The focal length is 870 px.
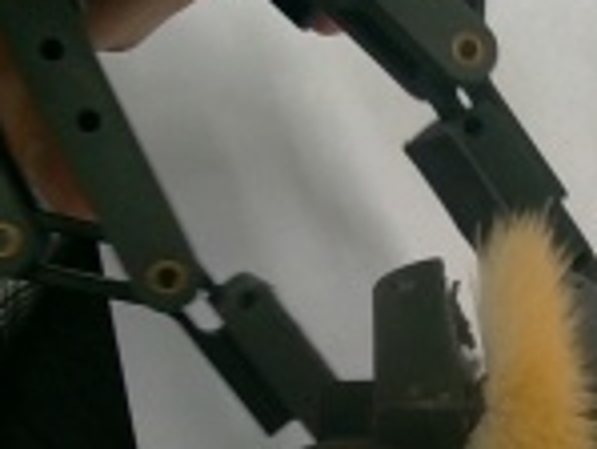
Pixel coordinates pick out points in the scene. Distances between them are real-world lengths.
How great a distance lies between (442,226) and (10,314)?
162 millimetres

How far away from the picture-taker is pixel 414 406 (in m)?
0.081

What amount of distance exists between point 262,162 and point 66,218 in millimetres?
156

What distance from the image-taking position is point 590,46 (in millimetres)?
263

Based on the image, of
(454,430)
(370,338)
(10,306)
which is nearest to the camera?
(454,430)

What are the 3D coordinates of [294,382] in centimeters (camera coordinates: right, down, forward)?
(0.0, 2.4, 13.1)

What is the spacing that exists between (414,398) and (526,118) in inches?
7.53

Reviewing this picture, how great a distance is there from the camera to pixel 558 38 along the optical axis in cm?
26.9

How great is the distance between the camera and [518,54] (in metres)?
0.272

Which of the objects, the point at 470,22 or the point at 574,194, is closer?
the point at 470,22

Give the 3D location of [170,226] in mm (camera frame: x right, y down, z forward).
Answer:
(-18, 1, 128)

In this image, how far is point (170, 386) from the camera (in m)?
0.255

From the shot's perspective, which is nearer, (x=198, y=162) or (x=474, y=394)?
(x=474, y=394)

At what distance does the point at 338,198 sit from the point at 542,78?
0.072 m

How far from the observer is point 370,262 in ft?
0.830

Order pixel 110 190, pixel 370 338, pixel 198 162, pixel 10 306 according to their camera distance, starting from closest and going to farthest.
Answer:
pixel 110 190
pixel 370 338
pixel 198 162
pixel 10 306

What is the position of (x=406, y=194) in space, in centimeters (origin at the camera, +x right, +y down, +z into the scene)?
(3.3, -0.9, 26.0)

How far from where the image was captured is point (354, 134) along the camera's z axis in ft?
0.912

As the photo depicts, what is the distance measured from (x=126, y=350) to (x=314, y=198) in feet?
0.239

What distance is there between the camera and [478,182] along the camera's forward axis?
0.450ft

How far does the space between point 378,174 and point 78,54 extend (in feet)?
0.494

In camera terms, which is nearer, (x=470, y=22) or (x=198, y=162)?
(x=470, y=22)

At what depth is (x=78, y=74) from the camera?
12.7 centimetres
